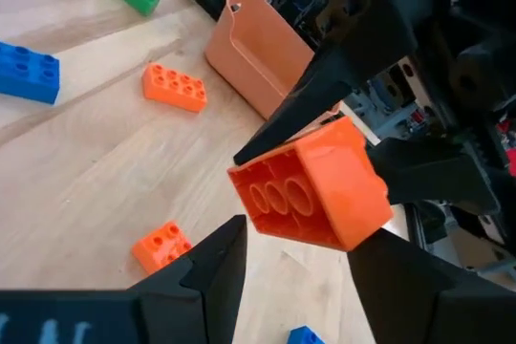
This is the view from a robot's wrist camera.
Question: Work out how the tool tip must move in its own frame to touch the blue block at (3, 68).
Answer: 18.9 cm to the left, 5.0 cm up and 12.5 cm forward

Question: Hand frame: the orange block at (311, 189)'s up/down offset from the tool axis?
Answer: 2.1 cm up

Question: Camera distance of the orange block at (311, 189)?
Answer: ~8.7 cm

